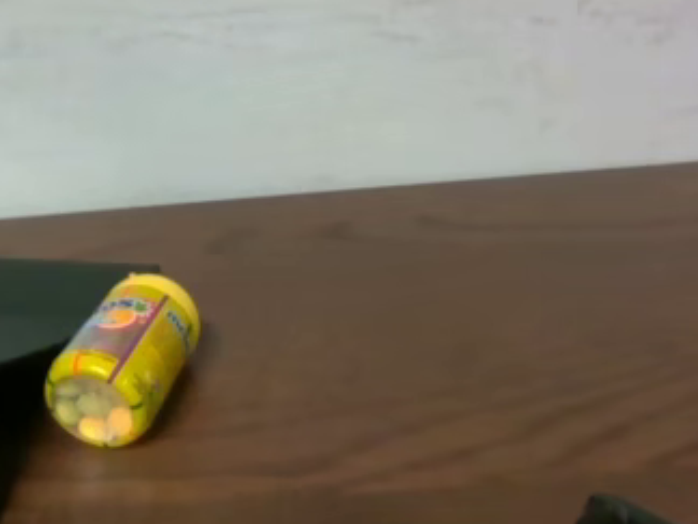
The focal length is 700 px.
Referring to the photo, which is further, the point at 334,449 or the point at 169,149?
the point at 169,149

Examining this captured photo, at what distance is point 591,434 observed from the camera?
0.353 m

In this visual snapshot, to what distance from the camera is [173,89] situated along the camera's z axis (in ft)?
1.832

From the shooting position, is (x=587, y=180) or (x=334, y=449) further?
(x=587, y=180)

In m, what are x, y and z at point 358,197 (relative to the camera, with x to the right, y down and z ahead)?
(0.005, -0.054, 0.604)

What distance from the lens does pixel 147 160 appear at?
58.3cm

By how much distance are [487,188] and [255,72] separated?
0.217m

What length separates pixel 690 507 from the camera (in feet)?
1.035

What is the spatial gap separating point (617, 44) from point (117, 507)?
0.520 metres

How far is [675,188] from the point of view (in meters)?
0.609

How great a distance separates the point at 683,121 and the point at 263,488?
1.663 ft

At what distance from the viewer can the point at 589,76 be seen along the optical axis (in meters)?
0.613

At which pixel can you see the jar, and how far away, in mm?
(123, 359), 315 mm

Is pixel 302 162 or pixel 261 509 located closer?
pixel 261 509

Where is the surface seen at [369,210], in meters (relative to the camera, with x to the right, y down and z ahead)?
(0.014, -0.042, 0.581)

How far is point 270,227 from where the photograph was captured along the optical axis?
0.556 metres

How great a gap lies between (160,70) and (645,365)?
1.312ft

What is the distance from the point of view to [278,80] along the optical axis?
1.873ft
